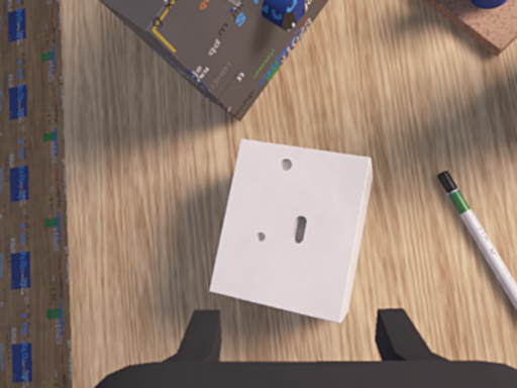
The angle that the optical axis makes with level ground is 73°.
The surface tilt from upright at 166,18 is 0°.
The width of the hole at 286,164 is 0.7 cm.
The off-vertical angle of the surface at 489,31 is 90°.
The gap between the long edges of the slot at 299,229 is 0.7 cm.
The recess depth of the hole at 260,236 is 0.4 cm.
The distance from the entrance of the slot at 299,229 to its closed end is 0.8 cm.
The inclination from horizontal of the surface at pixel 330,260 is 0°.
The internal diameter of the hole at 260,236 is 0.5 cm.
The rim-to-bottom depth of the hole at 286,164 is 0.4 cm.
